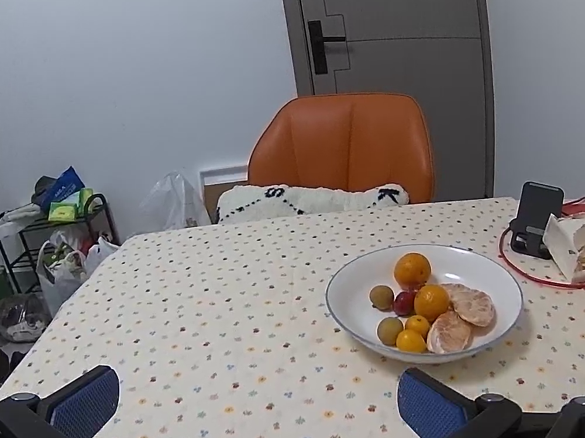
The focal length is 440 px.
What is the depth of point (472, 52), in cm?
158.7
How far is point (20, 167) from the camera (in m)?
2.074
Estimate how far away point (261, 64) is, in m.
1.751
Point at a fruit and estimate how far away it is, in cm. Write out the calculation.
Position in the image: (413, 268)
Opposite edges: (395, 279), (429, 262)
Size in pixels = √((429 − 395)² + (279 − 262)²) = 38 px
Physical size ≈ 4.3 cm
Depth = focal length × physical size / size in pixels = 440 × 4.3 / 38 = 49.8 cm
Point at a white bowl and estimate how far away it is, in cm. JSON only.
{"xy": [453, 266], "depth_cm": 47.7}
